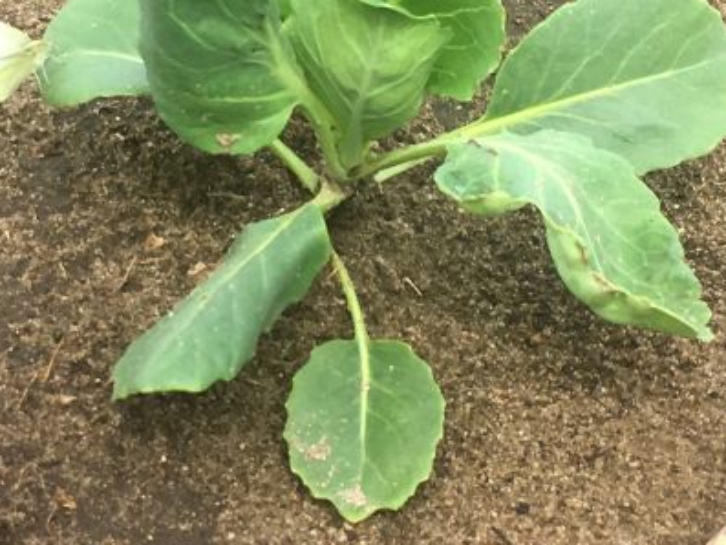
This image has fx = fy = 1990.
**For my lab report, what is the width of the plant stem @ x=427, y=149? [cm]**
0.4cm

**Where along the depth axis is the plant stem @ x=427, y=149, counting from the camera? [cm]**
48.2cm

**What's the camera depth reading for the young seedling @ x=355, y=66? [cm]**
44.0cm

